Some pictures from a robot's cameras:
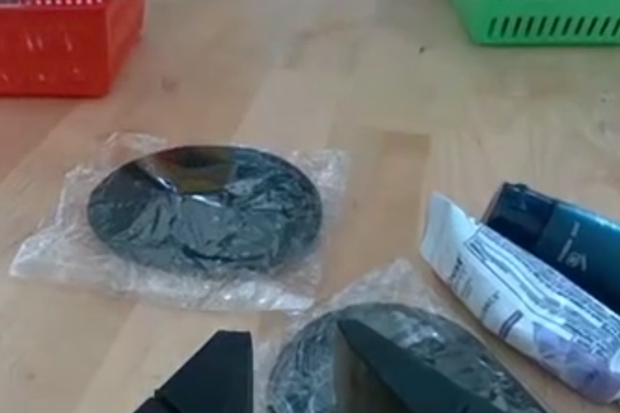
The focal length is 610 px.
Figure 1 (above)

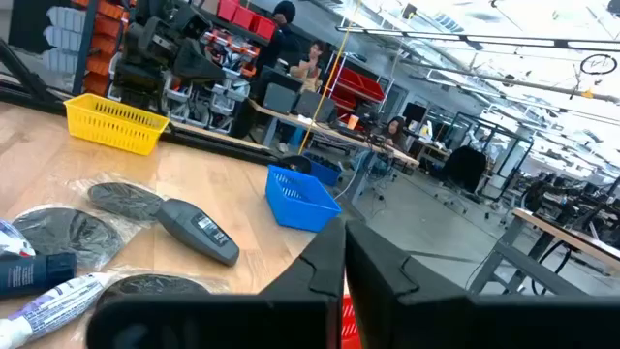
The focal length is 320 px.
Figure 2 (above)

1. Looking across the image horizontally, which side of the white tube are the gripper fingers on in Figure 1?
Left
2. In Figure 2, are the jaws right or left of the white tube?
Right
